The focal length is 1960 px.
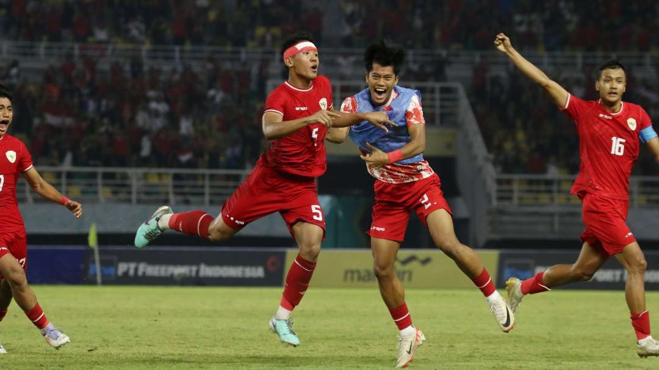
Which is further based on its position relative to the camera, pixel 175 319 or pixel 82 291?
pixel 82 291

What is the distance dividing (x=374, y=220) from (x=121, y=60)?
1450 inches

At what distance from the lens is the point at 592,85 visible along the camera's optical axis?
5341 centimetres

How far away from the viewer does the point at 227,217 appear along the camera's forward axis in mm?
18625

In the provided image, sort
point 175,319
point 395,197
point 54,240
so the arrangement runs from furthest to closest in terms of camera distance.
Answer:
point 54,240, point 175,319, point 395,197

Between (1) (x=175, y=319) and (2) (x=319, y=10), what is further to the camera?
(2) (x=319, y=10)

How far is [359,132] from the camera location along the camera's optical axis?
1762cm

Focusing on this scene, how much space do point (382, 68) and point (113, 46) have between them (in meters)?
38.4

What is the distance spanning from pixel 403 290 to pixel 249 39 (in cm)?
4112

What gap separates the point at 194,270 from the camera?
41281 millimetres

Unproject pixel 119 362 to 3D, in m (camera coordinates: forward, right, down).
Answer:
(16.61, -1.78, 1.50)

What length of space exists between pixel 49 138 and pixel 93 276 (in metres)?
10.2

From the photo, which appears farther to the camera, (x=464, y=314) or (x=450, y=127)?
(x=450, y=127)

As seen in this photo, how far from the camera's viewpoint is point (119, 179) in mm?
50000

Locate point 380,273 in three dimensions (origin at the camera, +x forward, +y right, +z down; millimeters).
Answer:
(17141, 446, 772)

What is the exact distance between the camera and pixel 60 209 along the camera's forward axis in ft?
151

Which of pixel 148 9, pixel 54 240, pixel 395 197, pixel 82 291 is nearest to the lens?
pixel 395 197

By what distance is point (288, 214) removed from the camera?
1830 cm

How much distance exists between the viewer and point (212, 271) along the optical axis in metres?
41.3

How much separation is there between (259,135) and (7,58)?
7.48m

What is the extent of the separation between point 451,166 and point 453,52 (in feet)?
20.6

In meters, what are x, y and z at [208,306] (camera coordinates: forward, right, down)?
(29.92, -1.84, 1.85)

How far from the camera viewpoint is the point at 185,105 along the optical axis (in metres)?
52.5
